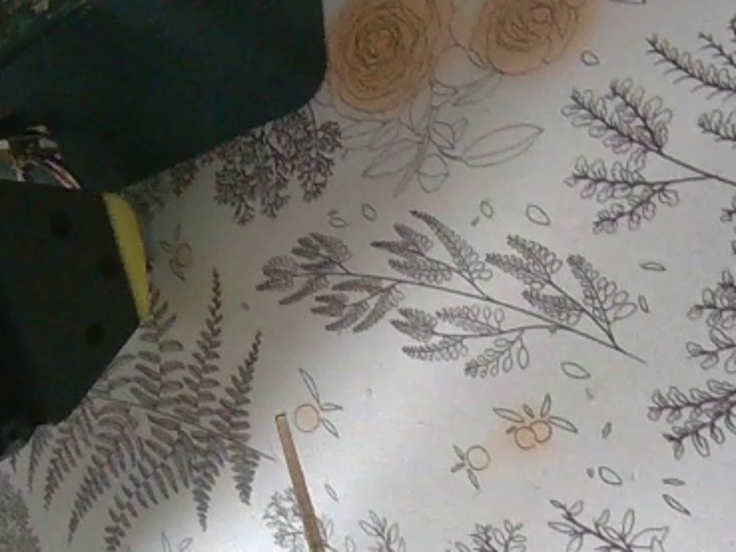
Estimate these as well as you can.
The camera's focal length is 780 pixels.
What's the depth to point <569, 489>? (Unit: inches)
Approximately 6.6 inches.
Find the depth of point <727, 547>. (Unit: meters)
Depth: 0.148 meters.
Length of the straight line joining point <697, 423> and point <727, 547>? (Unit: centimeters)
Around 2.4 centimeters.
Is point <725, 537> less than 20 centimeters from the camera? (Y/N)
Y.
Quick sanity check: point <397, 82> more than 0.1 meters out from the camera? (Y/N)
Y.
